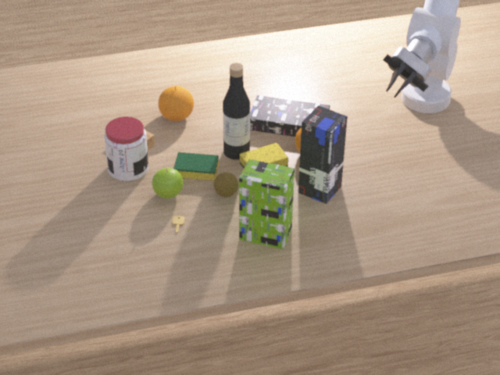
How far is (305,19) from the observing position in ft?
13.817

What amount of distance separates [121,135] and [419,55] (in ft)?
2.136

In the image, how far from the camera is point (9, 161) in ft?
7.535

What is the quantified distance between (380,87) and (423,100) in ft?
0.451

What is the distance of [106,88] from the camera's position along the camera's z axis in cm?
250.9

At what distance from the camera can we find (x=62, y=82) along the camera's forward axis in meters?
2.527

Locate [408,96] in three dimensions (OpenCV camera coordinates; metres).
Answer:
(0.375, -0.216, 2.439)

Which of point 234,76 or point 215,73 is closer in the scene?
point 234,76

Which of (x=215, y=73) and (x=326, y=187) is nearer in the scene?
(x=326, y=187)

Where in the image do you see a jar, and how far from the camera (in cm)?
[126,148], 218.2 cm

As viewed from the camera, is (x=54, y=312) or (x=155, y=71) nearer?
(x=54, y=312)

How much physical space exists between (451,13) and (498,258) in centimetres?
55.1

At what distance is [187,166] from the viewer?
224.7 centimetres

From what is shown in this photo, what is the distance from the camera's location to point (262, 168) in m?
2.025

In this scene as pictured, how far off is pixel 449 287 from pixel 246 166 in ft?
4.122

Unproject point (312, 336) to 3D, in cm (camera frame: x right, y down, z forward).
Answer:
(17.9, 42.4, 292.9)

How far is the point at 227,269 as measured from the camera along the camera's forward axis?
2.046 metres

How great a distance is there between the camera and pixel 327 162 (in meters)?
2.121
